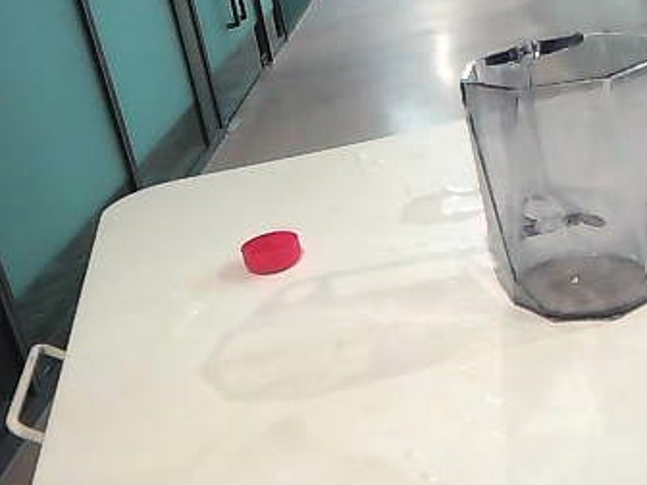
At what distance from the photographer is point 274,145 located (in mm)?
3396

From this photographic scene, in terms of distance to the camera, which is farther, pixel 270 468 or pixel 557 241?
pixel 557 241

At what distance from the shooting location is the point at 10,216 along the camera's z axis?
87.92 inches

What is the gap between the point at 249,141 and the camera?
354.6 centimetres

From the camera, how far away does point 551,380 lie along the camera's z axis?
0.342 metres

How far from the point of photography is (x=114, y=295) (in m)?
0.507

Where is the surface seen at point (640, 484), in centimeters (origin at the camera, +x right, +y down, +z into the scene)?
(10.0, 7.6, 28.2)

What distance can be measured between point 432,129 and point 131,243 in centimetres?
24.7

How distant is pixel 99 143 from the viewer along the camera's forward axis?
9.450ft

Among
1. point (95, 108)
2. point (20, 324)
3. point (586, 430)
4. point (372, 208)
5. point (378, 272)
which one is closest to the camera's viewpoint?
point (586, 430)

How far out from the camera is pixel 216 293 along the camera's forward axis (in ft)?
1.575

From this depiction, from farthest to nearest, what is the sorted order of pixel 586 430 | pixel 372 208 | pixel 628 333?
1. pixel 372 208
2. pixel 628 333
3. pixel 586 430

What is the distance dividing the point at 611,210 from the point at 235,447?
0.176 m

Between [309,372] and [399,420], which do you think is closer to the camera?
[399,420]

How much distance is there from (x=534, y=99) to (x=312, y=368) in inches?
5.83

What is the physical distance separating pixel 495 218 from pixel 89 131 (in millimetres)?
2583

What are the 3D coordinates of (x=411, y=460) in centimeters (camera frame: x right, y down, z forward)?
(3.1, 7.8, 31.5)

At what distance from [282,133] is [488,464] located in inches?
129.28

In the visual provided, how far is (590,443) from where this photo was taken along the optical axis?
0.998 ft

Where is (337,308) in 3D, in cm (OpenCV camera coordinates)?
(0.7, 3.3, 43.3)

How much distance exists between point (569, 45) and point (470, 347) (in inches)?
5.38

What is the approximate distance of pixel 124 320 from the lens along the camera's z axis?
0.473 meters
